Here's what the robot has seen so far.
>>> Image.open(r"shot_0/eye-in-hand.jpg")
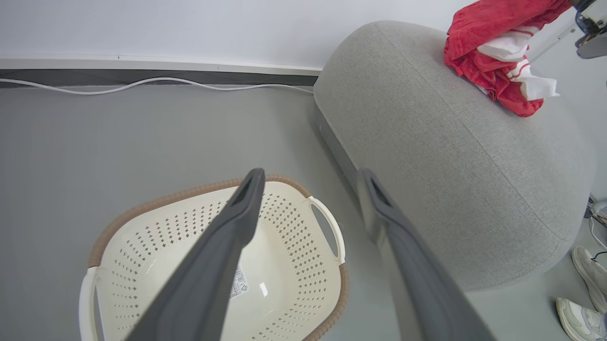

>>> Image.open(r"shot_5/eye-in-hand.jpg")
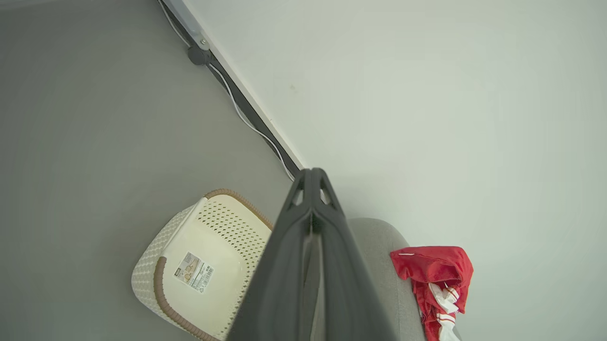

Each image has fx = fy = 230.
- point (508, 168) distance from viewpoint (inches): 24
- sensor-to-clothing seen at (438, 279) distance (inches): 20
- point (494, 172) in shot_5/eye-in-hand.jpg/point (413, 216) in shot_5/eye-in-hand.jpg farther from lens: point (413, 216) in shot_5/eye-in-hand.jpg
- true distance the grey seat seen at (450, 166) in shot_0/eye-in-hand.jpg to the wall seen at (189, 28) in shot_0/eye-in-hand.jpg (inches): 20
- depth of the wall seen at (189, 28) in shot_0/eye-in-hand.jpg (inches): 17
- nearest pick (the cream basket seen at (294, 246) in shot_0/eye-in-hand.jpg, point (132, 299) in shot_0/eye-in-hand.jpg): point (132, 299) in shot_0/eye-in-hand.jpg
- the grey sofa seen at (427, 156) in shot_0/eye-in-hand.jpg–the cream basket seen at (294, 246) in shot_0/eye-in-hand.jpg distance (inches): 10
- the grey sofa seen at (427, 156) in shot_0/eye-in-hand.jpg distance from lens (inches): 14
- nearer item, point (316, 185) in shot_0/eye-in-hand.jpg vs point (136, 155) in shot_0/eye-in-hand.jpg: point (136, 155) in shot_0/eye-in-hand.jpg
